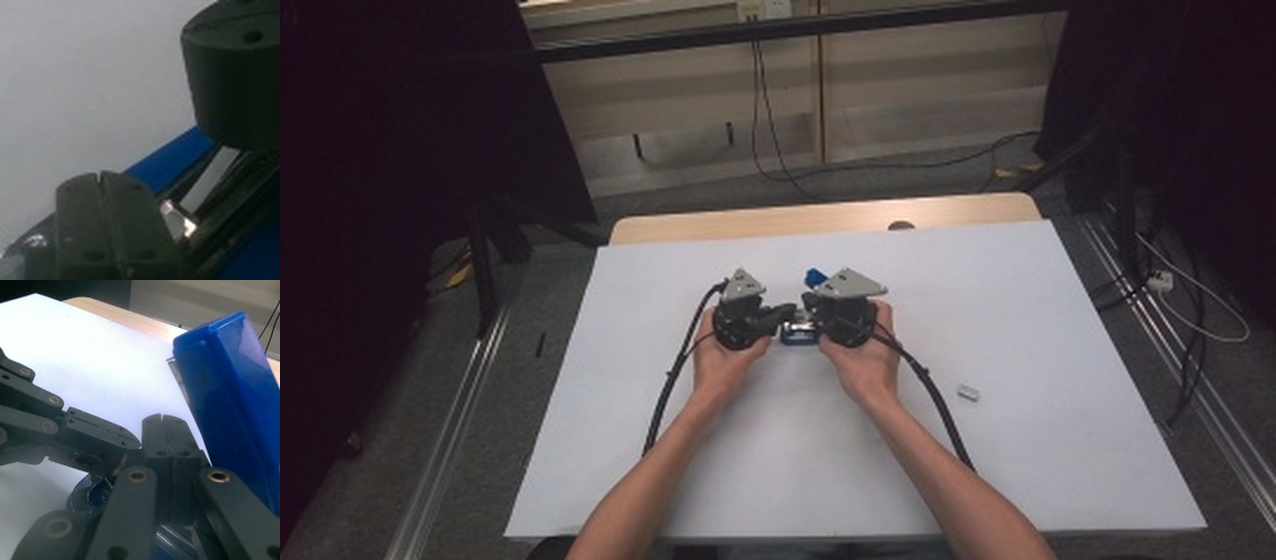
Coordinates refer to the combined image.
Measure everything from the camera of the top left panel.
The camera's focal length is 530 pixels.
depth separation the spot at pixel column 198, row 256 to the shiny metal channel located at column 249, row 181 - 2.6 centimeters
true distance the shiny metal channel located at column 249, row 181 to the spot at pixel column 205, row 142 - 3.4 centimeters
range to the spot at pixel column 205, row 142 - 16.8 centimeters
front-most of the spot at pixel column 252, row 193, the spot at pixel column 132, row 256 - the spot at pixel column 132, row 256
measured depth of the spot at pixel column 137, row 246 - 6.5 centimeters
